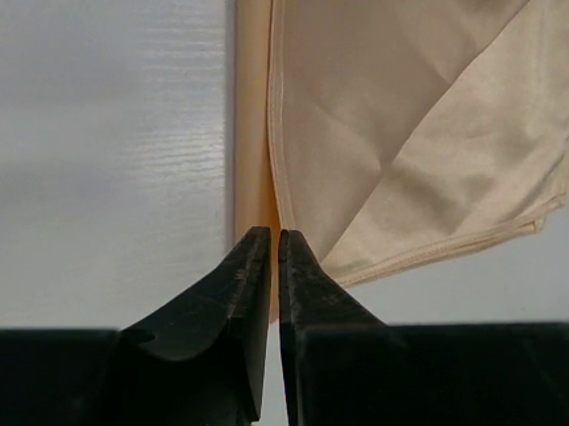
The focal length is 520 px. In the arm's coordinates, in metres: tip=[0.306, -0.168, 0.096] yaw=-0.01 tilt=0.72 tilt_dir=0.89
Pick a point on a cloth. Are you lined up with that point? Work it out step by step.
Cloth: pixel (439, 21)
Spot straight below the gripper: (185, 159)
Offset right in the picture ≈ 0.131 m
Offset up in the picture ≈ 0.052 m
Picture right, in the arm's axes = (cos(yaw), sin(yaw)) = (cos(-0.01), sin(-0.01)) = (1.000, -0.010)
Picture up, in the arm's axes = (-sin(yaw), cos(yaw)) = (0.010, 1.000)
Move = offset right * picture right + offset up * picture up = 0.131 * (1.000, -0.010) + 0.052 * (0.010, 1.000) = (0.132, 0.051) m
Target = tip + move = (0.306, -0.168) + (0.132, 0.051) = (0.438, -0.117) m
Distance to move = sqrt(0.132^2 + 0.051^2) = 0.142 m
Lined up (within 0.02 m)? 0.142 >= 0.02, so no
